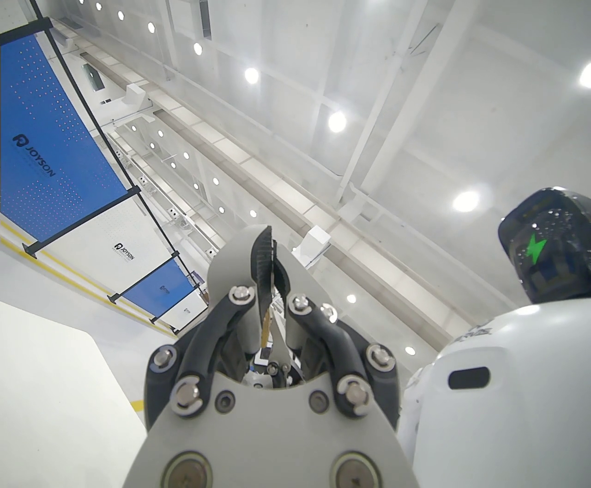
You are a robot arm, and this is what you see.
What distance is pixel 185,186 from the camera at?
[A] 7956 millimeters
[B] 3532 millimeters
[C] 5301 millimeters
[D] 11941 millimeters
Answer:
A
